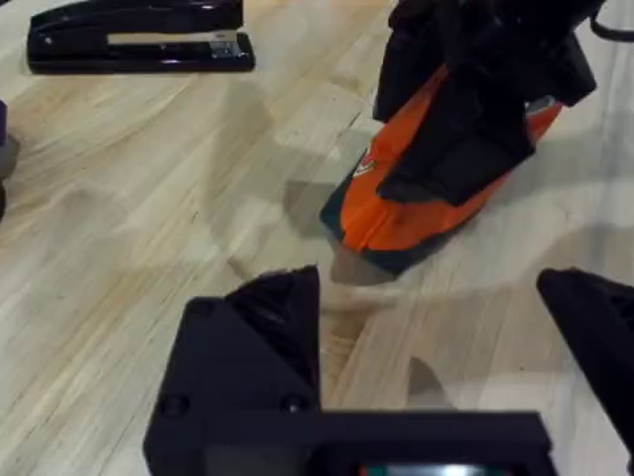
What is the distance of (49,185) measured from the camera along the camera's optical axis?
341 mm

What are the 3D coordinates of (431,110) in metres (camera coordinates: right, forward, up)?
(0.056, 0.236, 0.062)

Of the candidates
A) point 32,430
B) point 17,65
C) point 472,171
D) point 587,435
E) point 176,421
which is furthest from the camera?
point 17,65

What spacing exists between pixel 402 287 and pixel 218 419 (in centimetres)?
27.5

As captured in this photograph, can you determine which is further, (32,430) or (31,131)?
(31,131)

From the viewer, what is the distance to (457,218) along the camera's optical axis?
0.37 meters

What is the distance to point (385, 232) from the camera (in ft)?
1.05

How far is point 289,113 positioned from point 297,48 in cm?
9.1

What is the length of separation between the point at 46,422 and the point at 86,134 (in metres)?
0.21

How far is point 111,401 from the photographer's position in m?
0.28

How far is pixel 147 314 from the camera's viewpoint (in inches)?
12.09

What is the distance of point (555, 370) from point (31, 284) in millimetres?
360

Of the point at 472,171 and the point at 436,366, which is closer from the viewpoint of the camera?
the point at 472,171

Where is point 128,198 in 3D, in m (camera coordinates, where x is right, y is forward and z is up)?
(-0.135, 0.348, 0.028)

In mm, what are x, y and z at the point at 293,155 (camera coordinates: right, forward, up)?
(-19, 402, 69)

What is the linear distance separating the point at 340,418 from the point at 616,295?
0.10 meters

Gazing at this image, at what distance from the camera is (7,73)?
388 millimetres

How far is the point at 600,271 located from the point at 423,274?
0.16 m

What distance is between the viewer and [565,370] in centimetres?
34.7

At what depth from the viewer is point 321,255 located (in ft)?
1.17

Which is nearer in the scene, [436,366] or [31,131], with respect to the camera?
[436,366]

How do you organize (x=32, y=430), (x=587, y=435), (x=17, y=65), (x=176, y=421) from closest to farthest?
(x=176, y=421) → (x=32, y=430) → (x=587, y=435) → (x=17, y=65)

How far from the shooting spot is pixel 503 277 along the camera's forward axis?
1.249 ft
